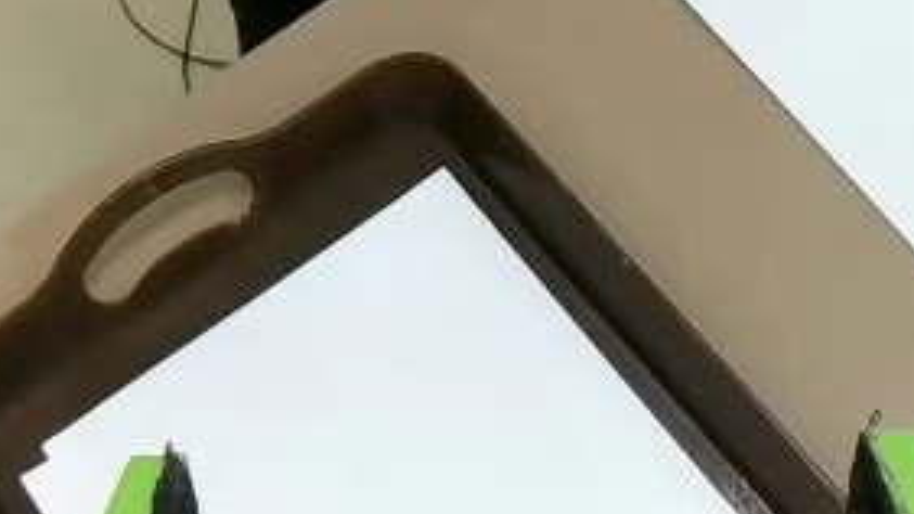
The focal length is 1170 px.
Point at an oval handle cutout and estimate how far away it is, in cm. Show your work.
Pixel: (209, 203)
Opposite edges: (85, 288), (245, 176)
Size in pixels = √((245 - 85)² + (288 - 176)²) = 195 px
True size ≈ 8.7 cm
Depth = focal length × true size / size in pixels = 1170 × 8.7 / 195 = 52.2 cm
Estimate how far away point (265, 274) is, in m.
0.494
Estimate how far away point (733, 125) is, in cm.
52.8
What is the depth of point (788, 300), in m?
0.490
